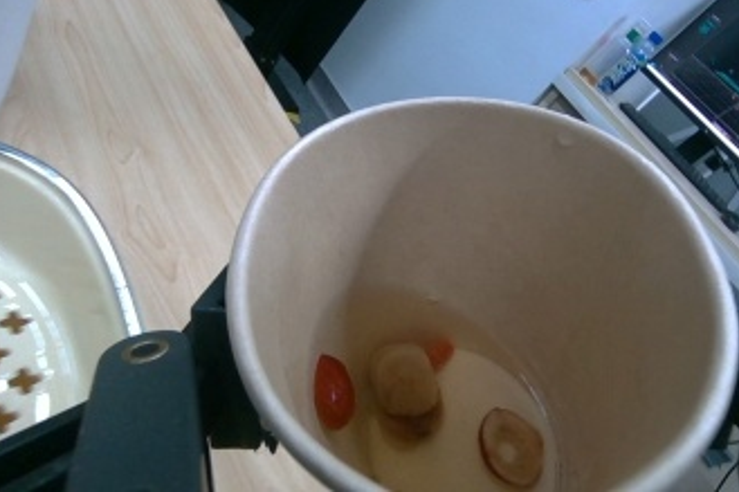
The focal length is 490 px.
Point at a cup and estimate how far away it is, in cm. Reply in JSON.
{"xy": [475, 290], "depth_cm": 12.7}
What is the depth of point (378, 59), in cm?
169.4
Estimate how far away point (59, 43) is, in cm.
37.3
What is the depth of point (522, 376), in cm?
12.8
